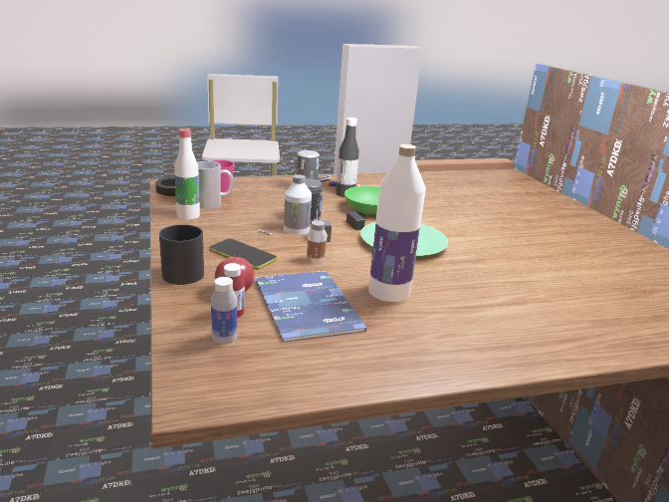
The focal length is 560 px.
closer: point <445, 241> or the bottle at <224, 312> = bottle at <224, 312>
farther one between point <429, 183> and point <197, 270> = point <429, 183>
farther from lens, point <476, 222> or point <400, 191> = point <476, 222>
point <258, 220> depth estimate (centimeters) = 150
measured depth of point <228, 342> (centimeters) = 98
